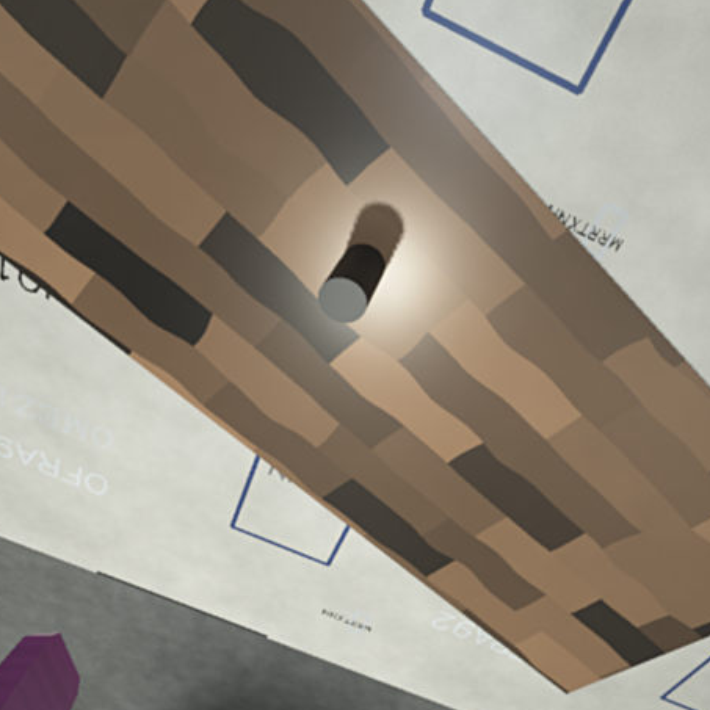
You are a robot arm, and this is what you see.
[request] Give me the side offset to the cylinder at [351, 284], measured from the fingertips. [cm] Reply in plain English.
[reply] In the left-right direction, the cylinder at [351, 284] is displaced from the claw by 3.4 centimetres left.
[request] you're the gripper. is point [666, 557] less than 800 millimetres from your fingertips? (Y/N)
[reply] Y
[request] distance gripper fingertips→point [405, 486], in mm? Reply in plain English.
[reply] The separation between the fingertips and point [405, 486] measures 296 millimetres.
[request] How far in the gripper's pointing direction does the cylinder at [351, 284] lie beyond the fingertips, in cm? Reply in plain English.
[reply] The approach depth from the fingertips to the cylinder at [351, 284] is about 19.4 centimetres.
